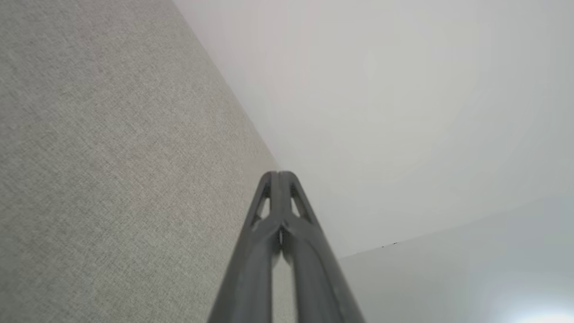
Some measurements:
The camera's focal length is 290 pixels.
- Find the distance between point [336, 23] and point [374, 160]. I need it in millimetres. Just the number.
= 341
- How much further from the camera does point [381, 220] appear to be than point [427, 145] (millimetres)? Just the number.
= 160
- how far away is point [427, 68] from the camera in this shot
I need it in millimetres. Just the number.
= 566
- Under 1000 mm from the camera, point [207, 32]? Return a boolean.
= True
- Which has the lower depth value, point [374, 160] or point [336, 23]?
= point [336, 23]
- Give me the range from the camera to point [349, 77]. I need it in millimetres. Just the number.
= 594
